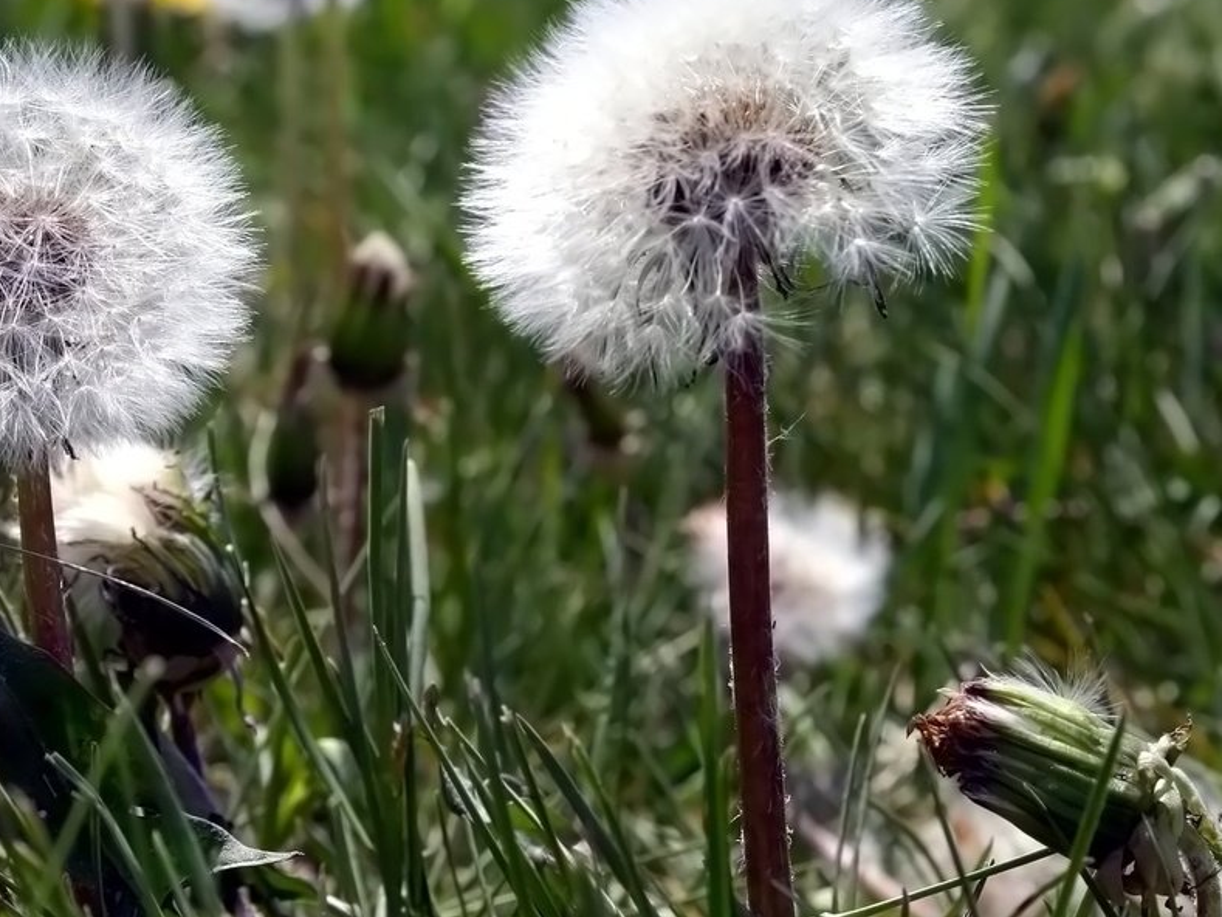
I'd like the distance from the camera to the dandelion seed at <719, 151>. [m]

Around 0.247 meters.

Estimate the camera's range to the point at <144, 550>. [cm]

Around 27.6 centimeters.

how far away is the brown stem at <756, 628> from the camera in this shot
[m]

Around 0.241 meters.

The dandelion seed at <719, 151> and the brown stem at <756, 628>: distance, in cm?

Around 3.9 centimeters.

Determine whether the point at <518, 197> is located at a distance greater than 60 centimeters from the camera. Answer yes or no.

No.

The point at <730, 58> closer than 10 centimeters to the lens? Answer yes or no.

No.

